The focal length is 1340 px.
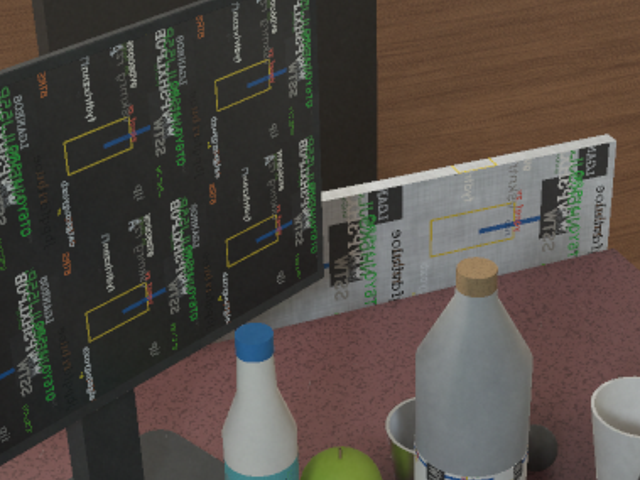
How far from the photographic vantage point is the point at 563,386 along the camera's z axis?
1.353 meters

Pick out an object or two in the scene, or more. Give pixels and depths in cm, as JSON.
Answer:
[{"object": "ball", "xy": [541, 448], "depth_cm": 121.7}, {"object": "cup", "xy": [620, 450], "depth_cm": 113.6}, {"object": "monitor", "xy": [41, 279], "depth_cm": 101.9}]

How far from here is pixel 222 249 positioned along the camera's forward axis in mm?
1156

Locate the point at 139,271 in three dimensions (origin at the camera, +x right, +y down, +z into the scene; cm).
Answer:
(-14.5, 2.5, 109.1)

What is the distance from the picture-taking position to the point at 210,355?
142.0 centimetres

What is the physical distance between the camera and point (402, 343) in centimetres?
142.7

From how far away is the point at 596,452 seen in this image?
46.10 inches

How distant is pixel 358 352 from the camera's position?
1.416 m

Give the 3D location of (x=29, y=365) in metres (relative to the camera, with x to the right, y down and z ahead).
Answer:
(-0.221, 0.096, 1.040)

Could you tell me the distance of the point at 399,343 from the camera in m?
1.427

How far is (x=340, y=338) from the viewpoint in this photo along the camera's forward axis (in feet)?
4.720
